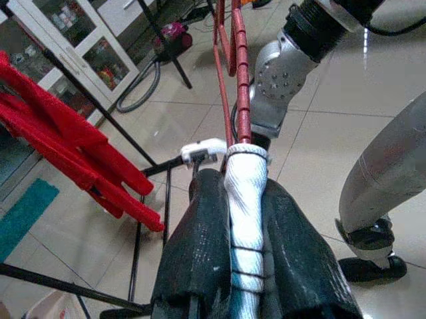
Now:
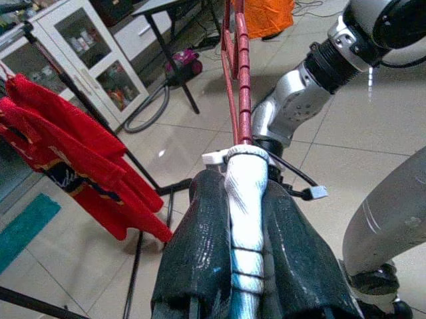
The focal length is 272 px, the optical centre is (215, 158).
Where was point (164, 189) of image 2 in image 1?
[161, 166]
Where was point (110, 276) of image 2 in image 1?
[113, 253]
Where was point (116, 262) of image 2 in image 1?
[117, 240]
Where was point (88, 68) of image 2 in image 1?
[74, 46]
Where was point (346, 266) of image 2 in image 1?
[343, 225]
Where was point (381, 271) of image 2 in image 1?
[376, 226]
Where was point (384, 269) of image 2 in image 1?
[380, 224]
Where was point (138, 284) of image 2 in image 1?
[141, 258]
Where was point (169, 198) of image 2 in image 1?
[166, 174]
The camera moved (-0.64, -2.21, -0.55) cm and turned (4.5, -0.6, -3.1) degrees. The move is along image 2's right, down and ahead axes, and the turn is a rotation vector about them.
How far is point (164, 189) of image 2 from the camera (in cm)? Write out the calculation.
In image 1: (161, 166)
Lens distortion: small
Corrected for the turn = (161, 166) rotated by (-4.5, 0.6, 3.1) degrees = (163, 185)
Parallax in y = 185 - 189 = -4 px, too small to triangulate
Estimated depth ≈ 125.0 cm
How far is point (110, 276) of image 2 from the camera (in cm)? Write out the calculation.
In image 1: (113, 253)
Lens distortion: small
Corrected for the turn = (113, 253) rotated by (-4.5, 0.6, 3.1) degrees = (107, 271)
Parallax in y = 271 - 276 = -5 px, too small to triangulate
Estimated depth ≈ 110.4 cm
